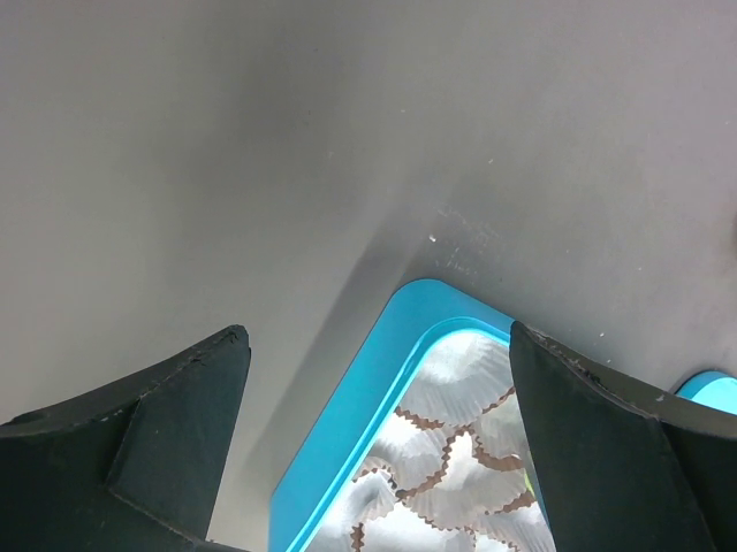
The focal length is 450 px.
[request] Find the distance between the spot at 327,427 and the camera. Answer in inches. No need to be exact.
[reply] About 9 inches
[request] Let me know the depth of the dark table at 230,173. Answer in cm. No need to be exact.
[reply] About 21 centimeters
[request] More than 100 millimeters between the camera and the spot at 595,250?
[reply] Yes
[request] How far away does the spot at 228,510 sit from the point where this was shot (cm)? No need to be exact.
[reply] About 27 centimeters
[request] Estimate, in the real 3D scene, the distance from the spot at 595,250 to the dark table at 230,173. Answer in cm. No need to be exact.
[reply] About 20 centimeters
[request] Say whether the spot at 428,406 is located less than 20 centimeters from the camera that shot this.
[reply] No
